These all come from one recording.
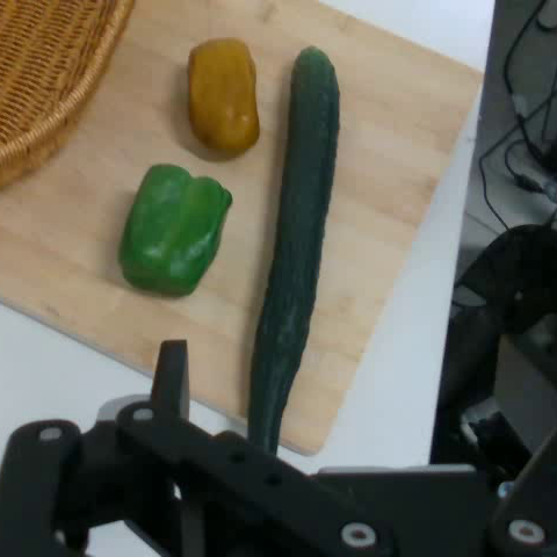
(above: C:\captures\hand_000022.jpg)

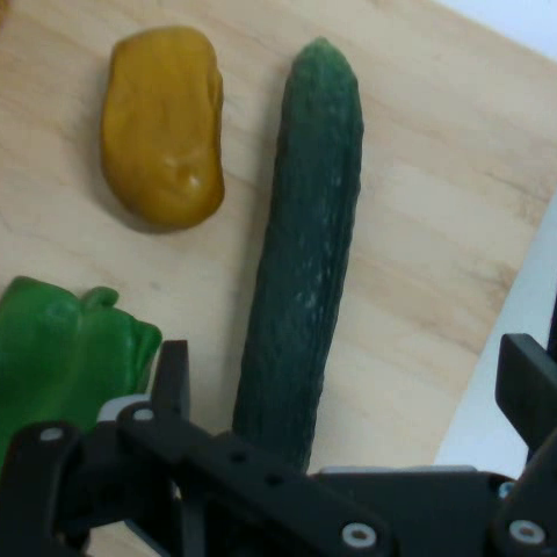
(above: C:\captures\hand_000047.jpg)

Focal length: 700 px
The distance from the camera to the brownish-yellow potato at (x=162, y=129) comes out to 29.1 centimeters.
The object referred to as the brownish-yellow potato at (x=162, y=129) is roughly 8.8 centimeters long.
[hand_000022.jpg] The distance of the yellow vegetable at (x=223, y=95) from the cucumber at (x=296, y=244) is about 12.2 centimeters.
